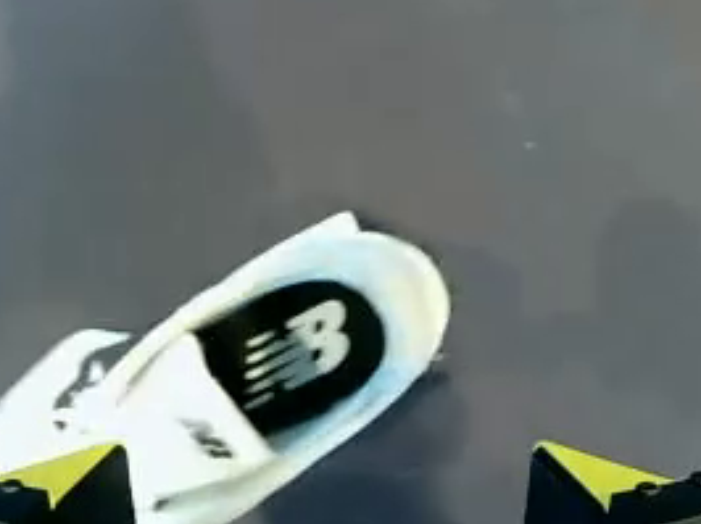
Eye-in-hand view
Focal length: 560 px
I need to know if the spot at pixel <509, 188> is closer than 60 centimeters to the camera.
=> yes
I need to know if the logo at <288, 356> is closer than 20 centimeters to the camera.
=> no
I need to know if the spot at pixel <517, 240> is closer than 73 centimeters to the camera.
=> yes
